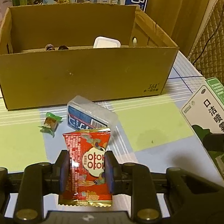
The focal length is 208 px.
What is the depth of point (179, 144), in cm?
37.2
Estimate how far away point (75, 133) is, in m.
0.17
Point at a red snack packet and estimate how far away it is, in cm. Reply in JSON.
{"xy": [86, 164], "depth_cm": 15.1}
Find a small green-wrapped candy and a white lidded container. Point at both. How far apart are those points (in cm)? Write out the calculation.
Small green-wrapped candy: at (50, 123), depth ≈ 36.6 cm
White lidded container: at (106, 42), depth ≈ 49.8 cm
Gap across the image ≈ 22.0 cm
Depth gap = 49.8 - 36.6 = 13.2 cm
Total distance = √(gap across the image² + depth gap²) = √(22.0² + 13.2²) = 25.7 cm
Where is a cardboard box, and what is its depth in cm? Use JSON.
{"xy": [82, 79], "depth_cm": 37.1}
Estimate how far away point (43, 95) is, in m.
0.38
